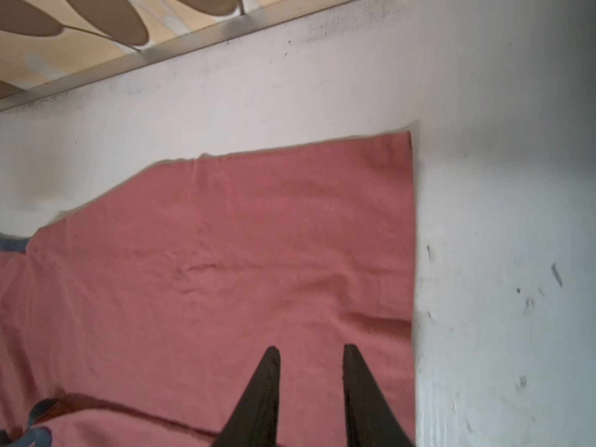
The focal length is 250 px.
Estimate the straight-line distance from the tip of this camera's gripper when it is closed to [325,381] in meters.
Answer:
0.132

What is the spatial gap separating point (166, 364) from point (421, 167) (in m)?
0.305

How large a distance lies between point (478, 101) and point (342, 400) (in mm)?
229

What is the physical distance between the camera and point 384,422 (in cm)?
6.1

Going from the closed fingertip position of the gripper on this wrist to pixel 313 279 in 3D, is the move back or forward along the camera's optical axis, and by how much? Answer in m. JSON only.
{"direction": "forward", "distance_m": 0.114}

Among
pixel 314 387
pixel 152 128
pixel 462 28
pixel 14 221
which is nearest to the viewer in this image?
pixel 462 28

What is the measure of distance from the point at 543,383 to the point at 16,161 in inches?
26.29

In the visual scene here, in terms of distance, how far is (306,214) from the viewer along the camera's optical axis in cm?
21.2

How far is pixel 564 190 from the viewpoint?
0.472ft

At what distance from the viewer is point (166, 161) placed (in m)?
0.280

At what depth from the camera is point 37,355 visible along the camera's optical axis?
1.231 ft

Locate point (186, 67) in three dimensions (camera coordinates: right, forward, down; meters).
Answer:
(-0.118, 0.269, -0.156)

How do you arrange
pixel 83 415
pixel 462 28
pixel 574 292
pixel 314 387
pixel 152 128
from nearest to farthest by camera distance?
pixel 574 292
pixel 462 28
pixel 314 387
pixel 152 128
pixel 83 415

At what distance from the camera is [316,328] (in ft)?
0.683

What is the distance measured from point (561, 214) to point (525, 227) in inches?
0.76

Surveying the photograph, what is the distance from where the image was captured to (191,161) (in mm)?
264

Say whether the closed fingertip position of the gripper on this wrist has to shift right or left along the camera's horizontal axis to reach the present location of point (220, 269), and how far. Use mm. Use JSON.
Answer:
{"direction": "left", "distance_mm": 78}

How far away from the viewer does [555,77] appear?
0.476 feet

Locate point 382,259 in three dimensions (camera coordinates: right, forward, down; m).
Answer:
(0.064, 0.187, 0.025)

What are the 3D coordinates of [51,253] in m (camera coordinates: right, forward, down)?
(-0.341, 0.365, 0.038)

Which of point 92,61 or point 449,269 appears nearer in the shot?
point 449,269

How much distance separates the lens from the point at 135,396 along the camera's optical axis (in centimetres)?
29.3

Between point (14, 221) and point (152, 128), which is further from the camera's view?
point (14, 221)

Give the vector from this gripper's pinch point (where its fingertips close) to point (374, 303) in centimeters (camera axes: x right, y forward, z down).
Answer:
(5.5, 9.4, 0.9)

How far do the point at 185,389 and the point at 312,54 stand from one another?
12.78 inches

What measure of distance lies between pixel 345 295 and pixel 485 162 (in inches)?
5.20
